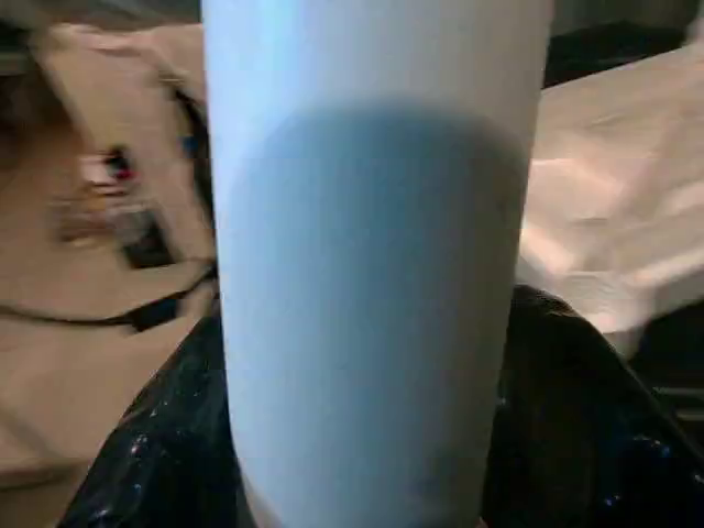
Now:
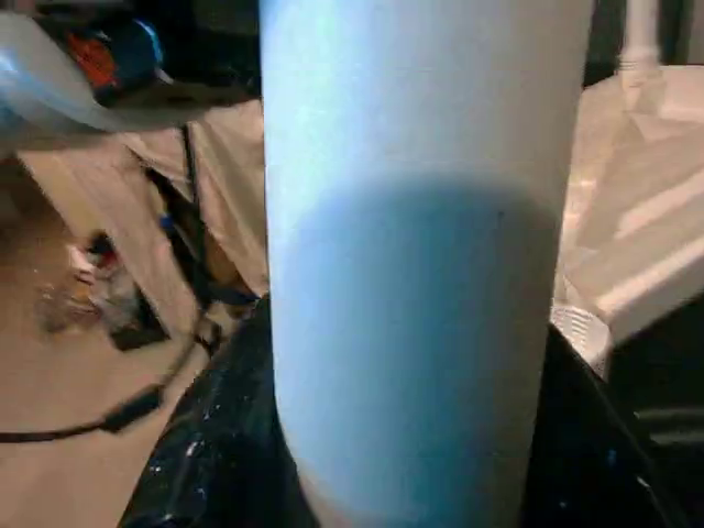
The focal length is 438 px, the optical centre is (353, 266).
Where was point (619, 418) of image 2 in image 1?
on the gripper
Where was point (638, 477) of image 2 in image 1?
on the gripper
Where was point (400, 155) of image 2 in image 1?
moved
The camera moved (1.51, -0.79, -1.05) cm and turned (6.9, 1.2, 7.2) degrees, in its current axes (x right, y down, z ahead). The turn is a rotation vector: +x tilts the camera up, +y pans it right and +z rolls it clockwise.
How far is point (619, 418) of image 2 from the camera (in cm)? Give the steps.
In image 1: it moves with the camera, so can't triangulate
Estimated depth ≈ 6.4 cm
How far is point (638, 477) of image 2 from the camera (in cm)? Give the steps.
In image 1: it moves with the camera, so can't triangulate
Estimated depth ≈ 5.8 cm
